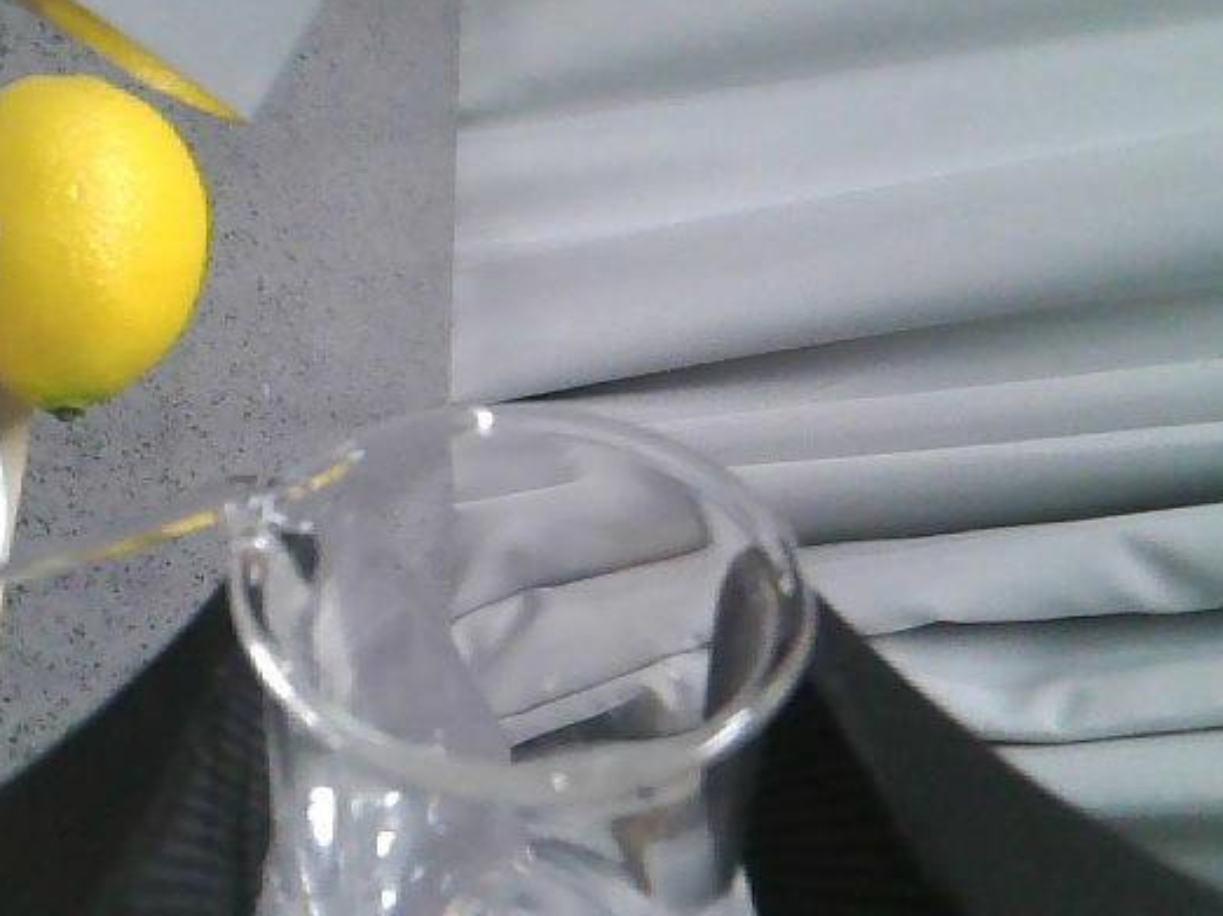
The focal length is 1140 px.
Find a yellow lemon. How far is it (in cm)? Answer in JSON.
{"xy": [83, 176], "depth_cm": 27.3}
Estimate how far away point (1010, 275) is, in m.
0.590
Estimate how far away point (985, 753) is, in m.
0.081
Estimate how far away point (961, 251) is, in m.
0.595
